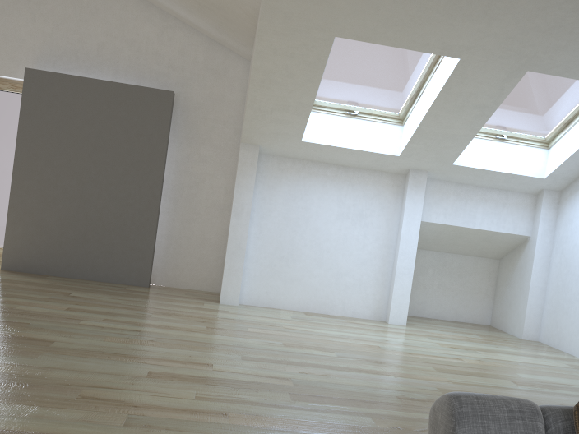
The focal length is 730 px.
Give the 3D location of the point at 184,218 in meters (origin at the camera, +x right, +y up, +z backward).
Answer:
(-1.24, -0.02, -8.73)

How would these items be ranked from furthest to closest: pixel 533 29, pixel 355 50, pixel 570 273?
pixel 570 273
pixel 355 50
pixel 533 29

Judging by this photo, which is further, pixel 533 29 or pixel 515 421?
pixel 533 29

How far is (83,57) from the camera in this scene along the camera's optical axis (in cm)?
862

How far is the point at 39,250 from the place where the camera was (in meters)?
8.29

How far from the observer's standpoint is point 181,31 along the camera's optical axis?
8712 mm

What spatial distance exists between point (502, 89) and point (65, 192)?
15.9ft

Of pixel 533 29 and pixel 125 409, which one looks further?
pixel 533 29

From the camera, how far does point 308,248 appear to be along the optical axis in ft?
26.3

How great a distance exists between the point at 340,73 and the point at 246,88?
1996 millimetres

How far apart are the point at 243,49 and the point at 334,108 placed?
1450 mm

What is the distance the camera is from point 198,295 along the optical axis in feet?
27.1

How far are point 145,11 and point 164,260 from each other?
290 centimetres

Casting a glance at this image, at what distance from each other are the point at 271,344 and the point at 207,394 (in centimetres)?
181

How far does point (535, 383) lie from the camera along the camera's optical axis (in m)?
5.46

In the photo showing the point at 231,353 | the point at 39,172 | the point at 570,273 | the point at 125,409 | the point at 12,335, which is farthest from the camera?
the point at 39,172

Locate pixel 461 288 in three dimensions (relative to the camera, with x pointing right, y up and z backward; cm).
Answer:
(217, -89, -904)

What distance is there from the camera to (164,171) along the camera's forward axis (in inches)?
334

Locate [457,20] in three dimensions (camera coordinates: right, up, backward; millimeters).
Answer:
(1275, 1483, -5536)

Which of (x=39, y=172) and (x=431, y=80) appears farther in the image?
(x=39, y=172)

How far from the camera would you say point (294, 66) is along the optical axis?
20.8ft

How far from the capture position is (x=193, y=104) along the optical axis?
8.73 m

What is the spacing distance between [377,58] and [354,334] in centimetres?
257
